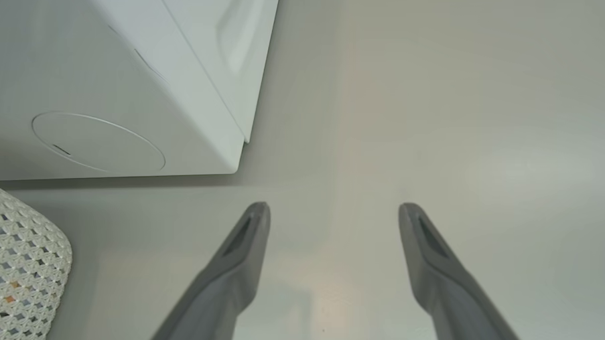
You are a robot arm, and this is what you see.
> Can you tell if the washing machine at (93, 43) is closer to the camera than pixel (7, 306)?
yes
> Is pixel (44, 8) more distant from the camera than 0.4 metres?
no
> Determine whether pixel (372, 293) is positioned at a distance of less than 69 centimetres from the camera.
yes
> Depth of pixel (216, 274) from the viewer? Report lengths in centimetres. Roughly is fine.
8 centimetres
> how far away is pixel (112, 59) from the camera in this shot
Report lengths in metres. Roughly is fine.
0.23 metres
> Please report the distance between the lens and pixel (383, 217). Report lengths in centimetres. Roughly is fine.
34 centimetres
